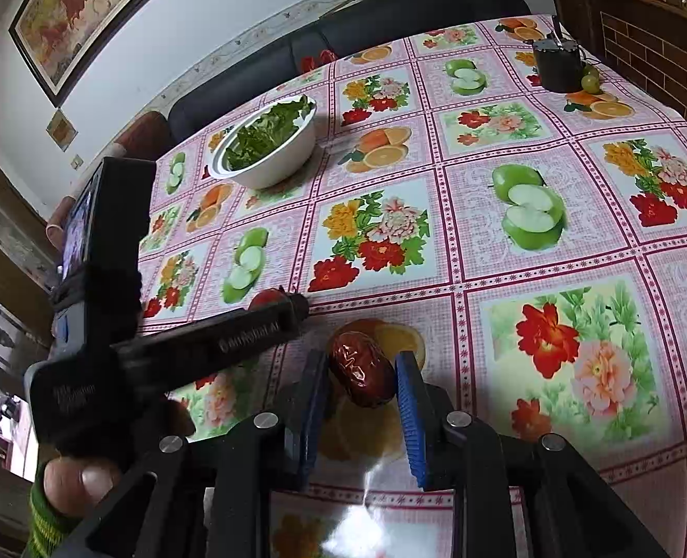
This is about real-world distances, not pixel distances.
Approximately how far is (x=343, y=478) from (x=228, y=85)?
163.6 cm

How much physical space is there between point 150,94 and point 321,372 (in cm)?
215.5

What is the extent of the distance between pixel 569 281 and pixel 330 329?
6.08 inches

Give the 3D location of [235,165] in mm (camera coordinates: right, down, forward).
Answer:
(-130, -134, 349)

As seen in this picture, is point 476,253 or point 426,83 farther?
point 426,83

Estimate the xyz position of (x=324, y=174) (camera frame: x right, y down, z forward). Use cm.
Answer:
(-2.0, -11.0, 32.3)

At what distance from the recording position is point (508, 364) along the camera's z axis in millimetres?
147

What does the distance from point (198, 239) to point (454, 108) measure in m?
0.344

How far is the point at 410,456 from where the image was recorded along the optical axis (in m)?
0.078

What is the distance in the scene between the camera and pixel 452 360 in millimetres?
163

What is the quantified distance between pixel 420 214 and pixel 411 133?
0.129 meters

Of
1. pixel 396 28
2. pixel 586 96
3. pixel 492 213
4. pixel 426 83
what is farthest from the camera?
pixel 396 28

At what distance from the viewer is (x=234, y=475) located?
2.30 inches

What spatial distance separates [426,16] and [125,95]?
1.806 meters

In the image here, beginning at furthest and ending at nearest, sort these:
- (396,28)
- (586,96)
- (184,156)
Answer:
(396,28)
(184,156)
(586,96)

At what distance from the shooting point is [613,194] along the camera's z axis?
159 mm

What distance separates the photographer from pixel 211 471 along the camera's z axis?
0.211 feet

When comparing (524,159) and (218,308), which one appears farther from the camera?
(218,308)

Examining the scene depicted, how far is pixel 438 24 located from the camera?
963mm

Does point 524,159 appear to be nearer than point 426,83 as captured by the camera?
Yes

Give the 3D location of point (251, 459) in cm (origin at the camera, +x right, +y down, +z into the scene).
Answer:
(-2.2, 4.2, 6.4)

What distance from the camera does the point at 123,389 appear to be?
0.089 m

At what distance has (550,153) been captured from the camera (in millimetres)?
207
